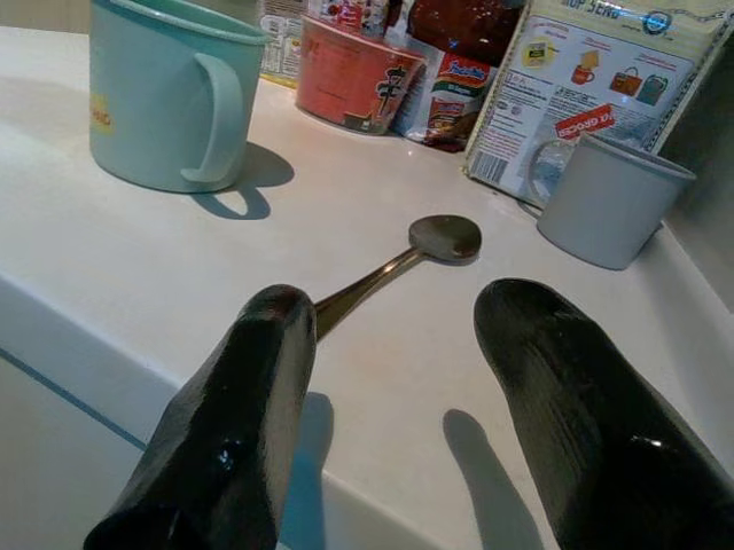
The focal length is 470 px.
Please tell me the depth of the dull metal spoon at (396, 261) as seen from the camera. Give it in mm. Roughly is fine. Around 245 millimetres.
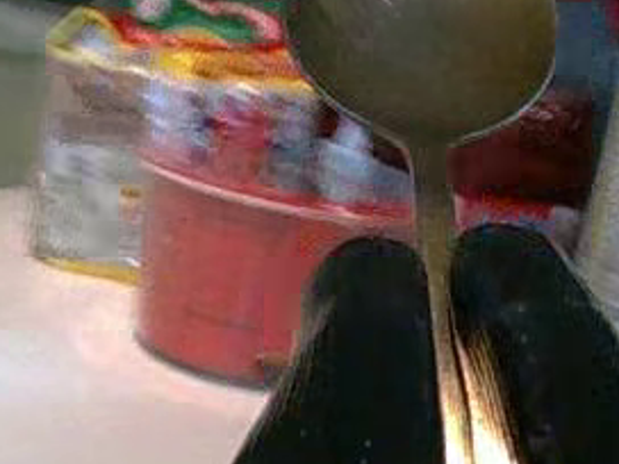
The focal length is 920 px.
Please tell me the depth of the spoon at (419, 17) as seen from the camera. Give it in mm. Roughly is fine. Around 124 millimetres.
